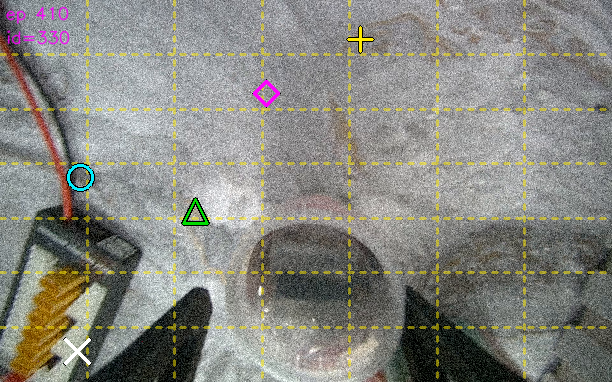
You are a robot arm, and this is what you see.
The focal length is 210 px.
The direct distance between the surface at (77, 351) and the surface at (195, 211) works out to thirteen centimetres.
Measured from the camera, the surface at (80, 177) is fifteen centimetres away.
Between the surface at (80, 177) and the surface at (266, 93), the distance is fifteen centimetres.
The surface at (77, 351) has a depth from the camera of sixteen centimetres.
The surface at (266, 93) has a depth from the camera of thirteen centimetres.
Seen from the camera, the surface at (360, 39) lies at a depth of twelve centimetres.
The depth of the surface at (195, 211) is fifteen centimetres.
